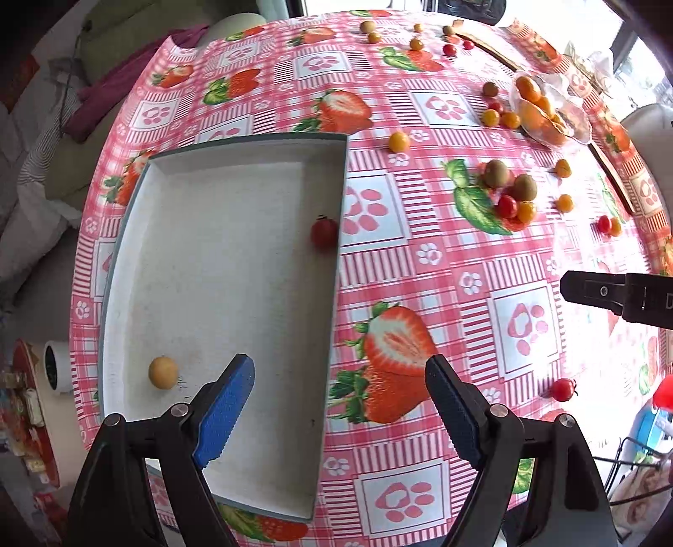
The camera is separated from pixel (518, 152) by 21.0 centimeters.
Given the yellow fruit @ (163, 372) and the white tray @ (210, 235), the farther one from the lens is the white tray.
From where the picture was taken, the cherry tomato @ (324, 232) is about 18.3 centimeters away.
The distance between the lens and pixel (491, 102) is 20.8 centimeters.
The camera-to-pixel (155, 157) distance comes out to 19.4 centimeters.
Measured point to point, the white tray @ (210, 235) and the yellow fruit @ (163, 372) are 12.3 centimeters apart.
